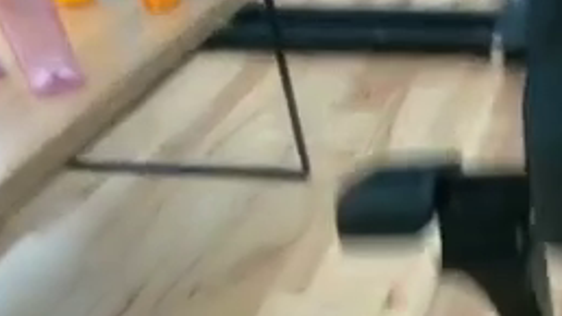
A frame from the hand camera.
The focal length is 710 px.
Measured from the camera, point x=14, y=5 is 31.6cm away.
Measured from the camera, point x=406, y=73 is 63.9cm away.
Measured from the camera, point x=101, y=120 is 32.1cm away.
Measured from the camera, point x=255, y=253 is 45.5cm away.
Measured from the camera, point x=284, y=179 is 52.4cm away.
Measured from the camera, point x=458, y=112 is 56.3cm away.
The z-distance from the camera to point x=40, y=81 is 33.0cm.
